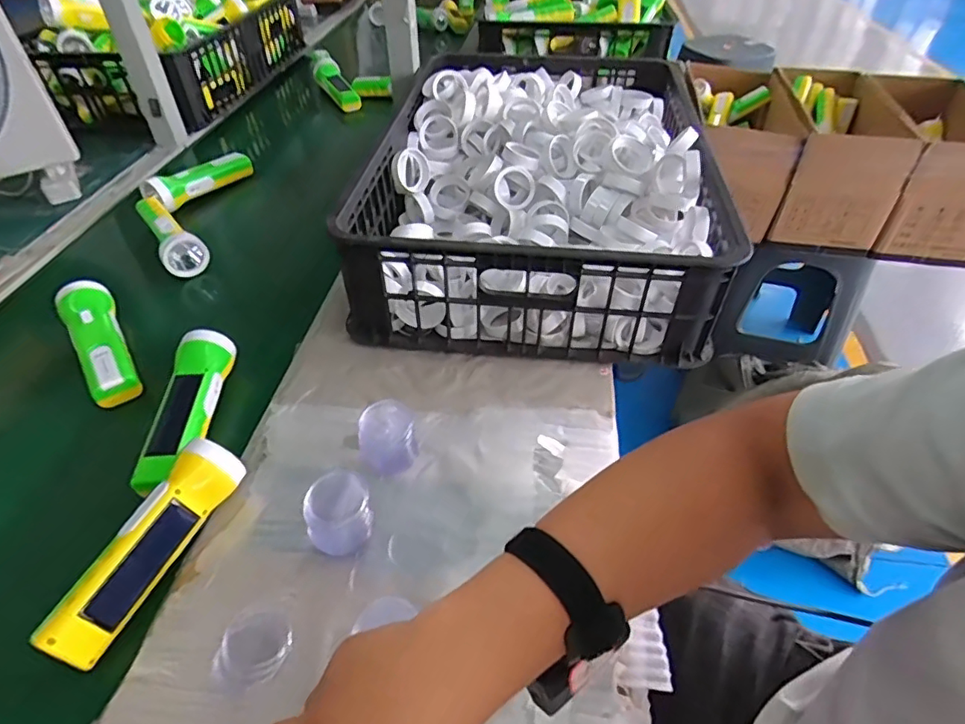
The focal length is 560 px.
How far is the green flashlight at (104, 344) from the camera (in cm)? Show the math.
Endpoints: (75, 280), (124, 403)
Real span: about 14.0 cm
Apparent span = sqrt((124 - 75)^2 + (403 - 280)^2) = 132 px
Depth = focal length * real span / apparent span = 560 * 14.0 / 132 = 59.4 cm
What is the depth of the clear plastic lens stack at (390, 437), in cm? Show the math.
Endpoints: (387, 399), (387, 475)
Real span: about 6.6 cm
Apparent span = 475 - 399 = 76 px
Depth = focal length * real span / apparent span = 560 * 6.6 / 76 = 48.6 cm
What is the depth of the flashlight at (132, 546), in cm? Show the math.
Endpoints: (227, 449), (55, 659)
Real span: about 20.3 cm
Apparent span = sqrt((227 - 55)^2 + (659 - 449)^2) = 271 px
Depth = focal length * real span / apparent span = 560 * 20.3 / 271 = 41.9 cm
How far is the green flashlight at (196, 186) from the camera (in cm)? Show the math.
Endpoints: (144, 197), (253, 165)
Real span: about 17.4 cm
Apparent span = sqrt((253 - 144)^2 + (197 - 165)^2) = 114 px
Depth = focal length * real span / apparent span = 560 * 17.4 / 114 = 85.5 cm
